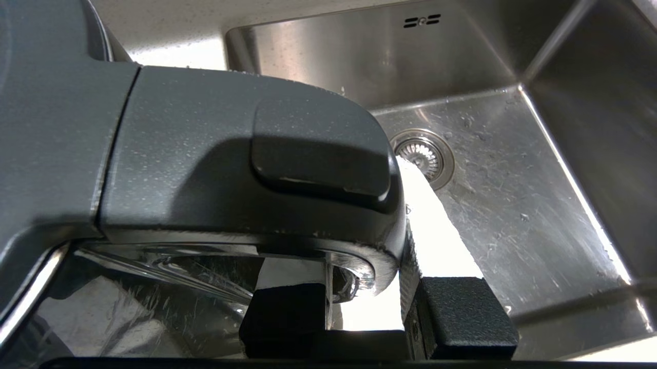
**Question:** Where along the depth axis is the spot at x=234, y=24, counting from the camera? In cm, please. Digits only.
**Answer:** 38.6

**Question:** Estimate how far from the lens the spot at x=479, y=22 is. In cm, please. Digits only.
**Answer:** 43.0

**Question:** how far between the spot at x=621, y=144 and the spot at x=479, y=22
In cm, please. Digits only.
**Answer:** 24.9

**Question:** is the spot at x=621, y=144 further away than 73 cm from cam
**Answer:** No.

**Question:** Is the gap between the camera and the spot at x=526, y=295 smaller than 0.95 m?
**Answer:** Yes.

